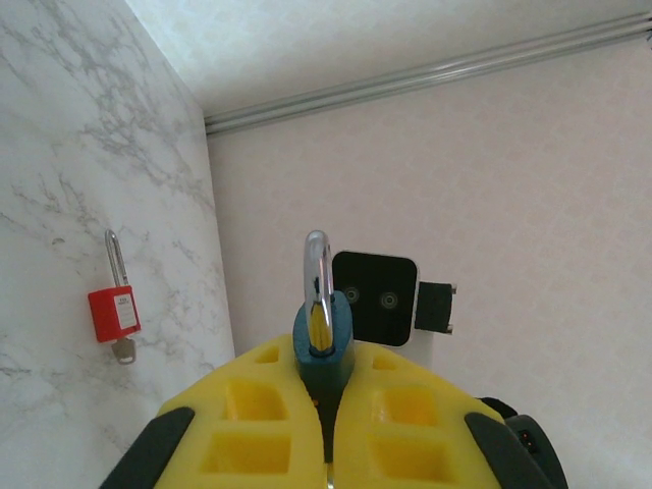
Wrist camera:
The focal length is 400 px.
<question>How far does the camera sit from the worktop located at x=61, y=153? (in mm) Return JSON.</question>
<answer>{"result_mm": 354}</answer>
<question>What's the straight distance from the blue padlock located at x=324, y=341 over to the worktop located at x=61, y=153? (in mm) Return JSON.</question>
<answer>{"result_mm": 381}</answer>
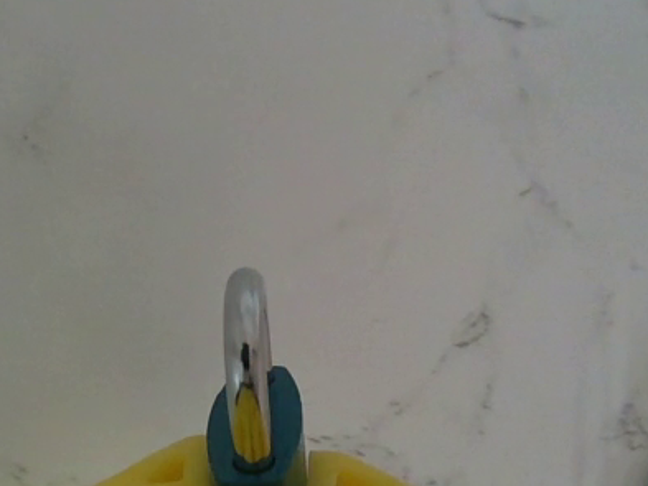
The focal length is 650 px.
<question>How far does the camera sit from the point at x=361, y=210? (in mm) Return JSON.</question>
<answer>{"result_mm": 131}</answer>
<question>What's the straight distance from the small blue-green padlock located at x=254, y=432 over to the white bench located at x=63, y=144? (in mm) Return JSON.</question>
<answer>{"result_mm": 53}</answer>
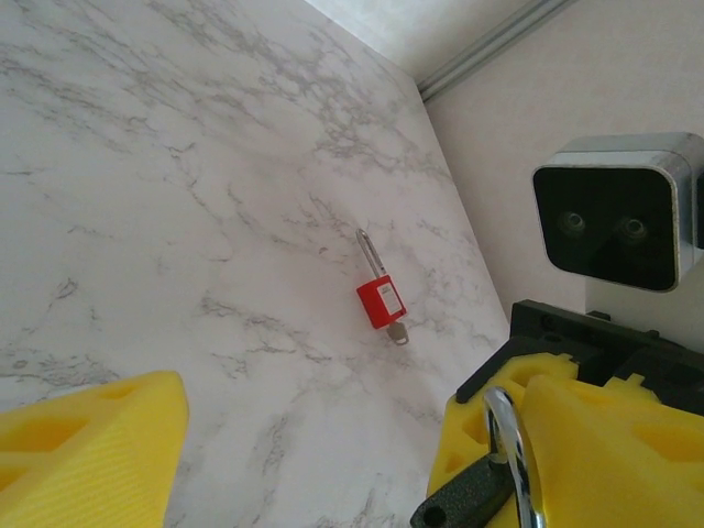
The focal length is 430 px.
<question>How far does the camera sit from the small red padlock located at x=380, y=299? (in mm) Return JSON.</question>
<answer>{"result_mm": 423}</answer>
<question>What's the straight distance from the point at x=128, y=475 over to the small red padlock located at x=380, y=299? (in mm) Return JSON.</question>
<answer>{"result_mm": 355}</answer>
